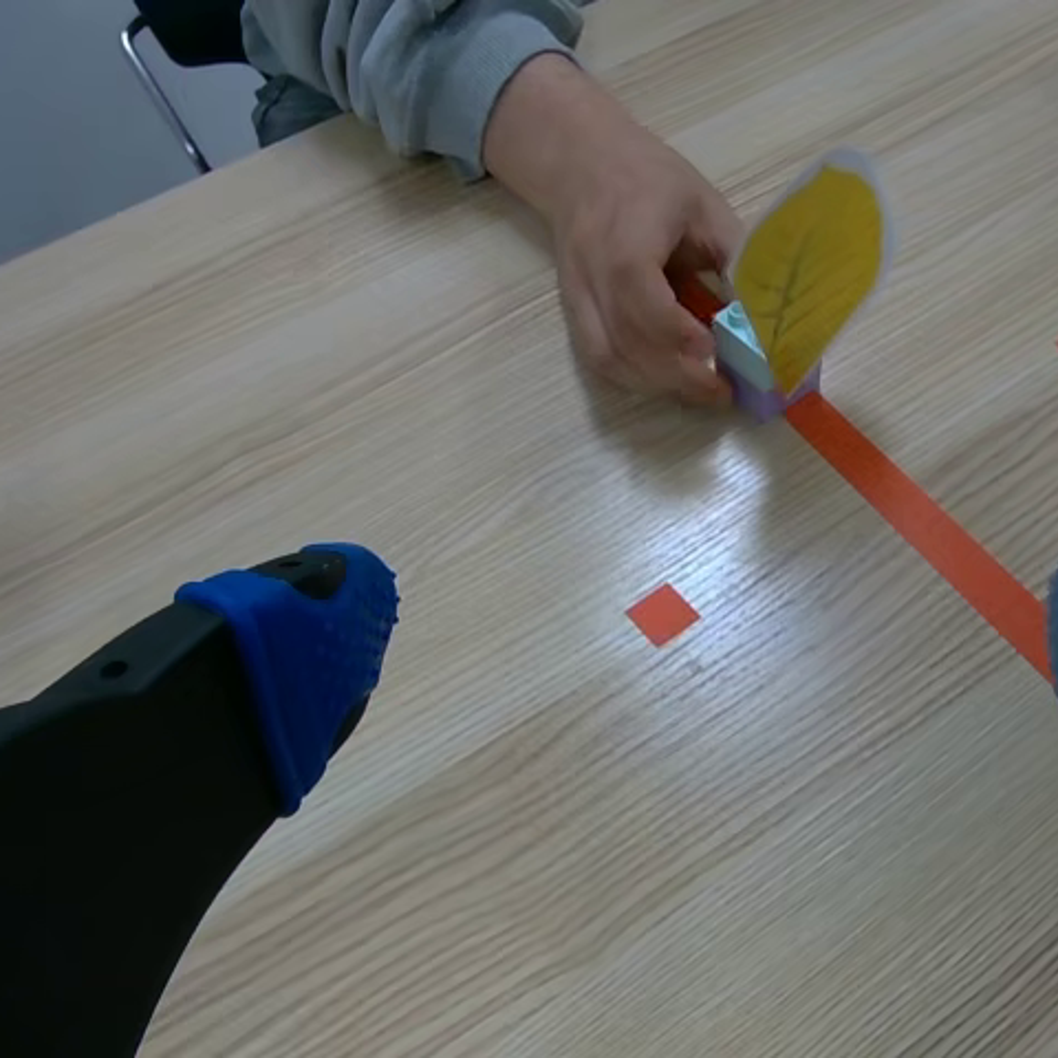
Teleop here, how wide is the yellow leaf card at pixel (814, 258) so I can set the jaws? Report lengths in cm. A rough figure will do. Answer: 6 centimeters
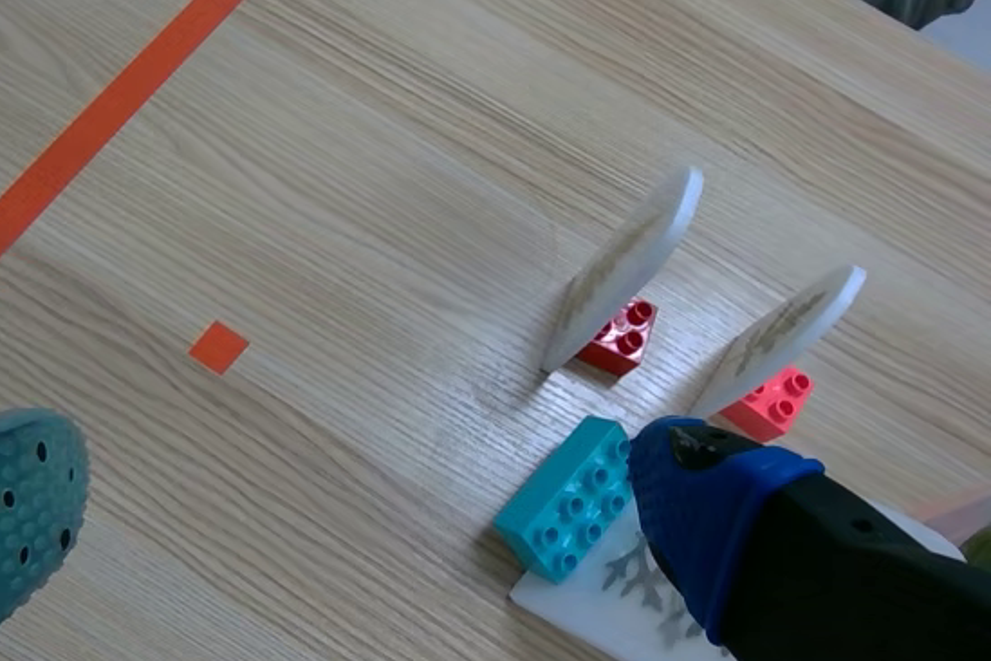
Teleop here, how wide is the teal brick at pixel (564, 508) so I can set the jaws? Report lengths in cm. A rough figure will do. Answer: 4 centimeters
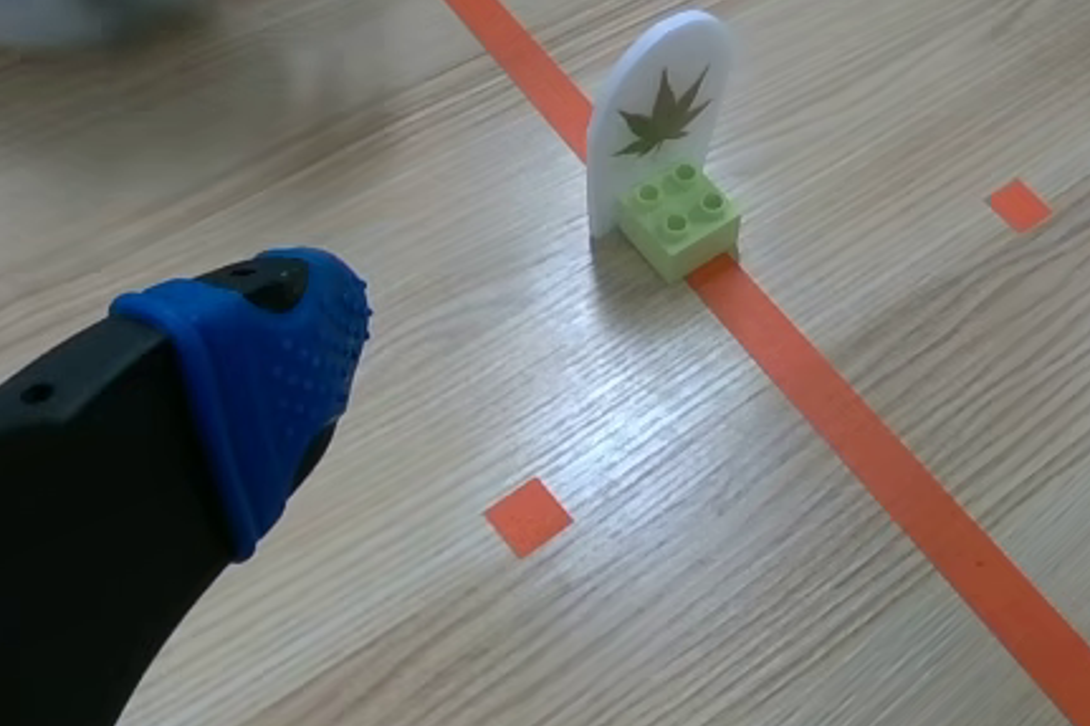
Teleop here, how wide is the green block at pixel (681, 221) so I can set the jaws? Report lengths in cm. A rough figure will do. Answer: 4 centimeters
